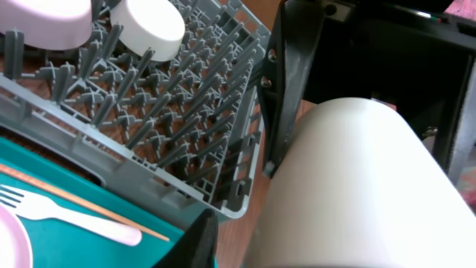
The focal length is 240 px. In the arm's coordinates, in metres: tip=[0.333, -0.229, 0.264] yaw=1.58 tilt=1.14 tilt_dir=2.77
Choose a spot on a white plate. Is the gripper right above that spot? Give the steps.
White plate: pixel (15, 245)
Going straight down, the gripper lands at: (89, 257)
Gap right in the picture ≈ -0.069 m
Gap up in the picture ≈ 0.007 m
Picture right, in the arm's axes = (cos(yaw), sin(yaw)) = (cos(1.58), sin(1.58)) = (-0.009, 1.000)
Picture up, in the arm's axes = (-sin(yaw), cos(yaw)) = (-1.000, -0.009)
Move = gap right * picture right + gap up * picture up = -0.069 * (-0.009, 1.000) + 0.007 * (-1.000, -0.009) = (-0.006, -0.069) m
New position = tip + move = (0.333, -0.229) + (-0.006, -0.069) = (0.327, -0.298) m
Distance to move = sqrt((-0.006)^2 + (-0.069)^2) = 0.069 m
Lined up (within 0.02 m)? 0.069 >= 0.02, so no
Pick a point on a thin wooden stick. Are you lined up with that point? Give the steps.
Thin wooden stick: pixel (13, 173)
Going straight down, the gripper lands at: (89, 257)
Gap right in the picture ≈ -0.097 m
Gap up in the picture ≈ 0.076 m
Picture right, in the arm's axes = (cos(yaw), sin(yaw)) = (cos(1.58), sin(1.58)) = (-0.009, 1.000)
Picture up, in the arm's axes = (-sin(yaw), cos(yaw)) = (-1.000, -0.009)
Move = gap right * picture right + gap up * picture up = -0.097 * (-0.009, 1.000) + 0.076 * (-1.000, -0.009) = (-0.075, -0.098) m
New position = tip + move = (0.333, -0.229) + (-0.075, -0.098) = (0.258, -0.327) m
Distance to move = sqrt((-0.075)^2 + (-0.098)^2) = 0.123 m
Lined up (within 0.02 m)? 0.123 >= 0.02, so no
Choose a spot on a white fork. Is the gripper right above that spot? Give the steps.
White fork: pixel (35, 208)
Going straight down, the gripper lands at: (89, 257)
Gap right in the picture ≈ -0.067 m
Gap up in the picture ≈ 0.044 m
Picture right, in the arm's axes = (cos(yaw), sin(yaw)) = (cos(1.58), sin(1.58)) = (-0.009, 1.000)
Picture up, in the arm's axes = (-sin(yaw), cos(yaw)) = (-1.000, -0.009)
Move = gap right * picture right + gap up * picture up = -0.067 * (-0.009, 1.000) + 0.044 * (-1.000, -0.009) = (-0.043, -0.067) m
New position = tip + move = (0.333, -0.229) + (-0.043, -0.067) = (0.290, -0.296) m
Distance to move = sqrt((-0.043)^2 + (-0.067)^2) = 0.080 m
Lined up (within 0.02 m)? 0.080 >= 0.02, so no
